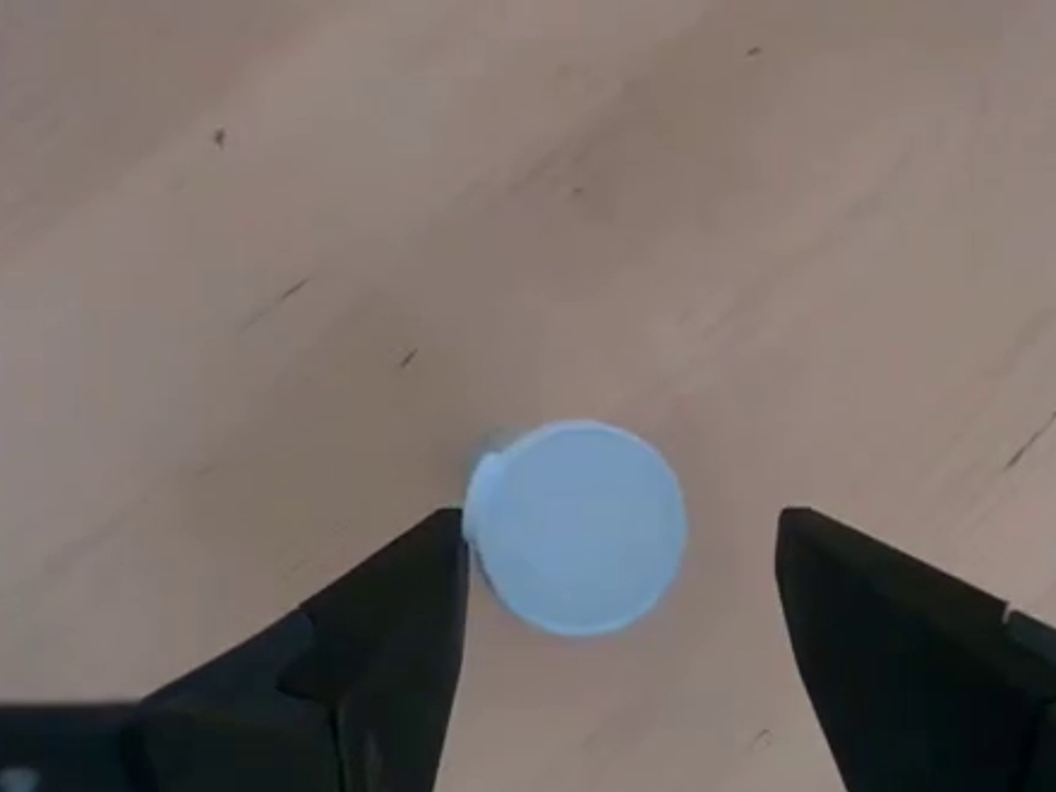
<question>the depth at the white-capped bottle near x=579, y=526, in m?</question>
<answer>It's 0.096m away.</answer>
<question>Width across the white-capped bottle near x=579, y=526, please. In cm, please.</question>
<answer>Roughly 2.6cm.</answer>
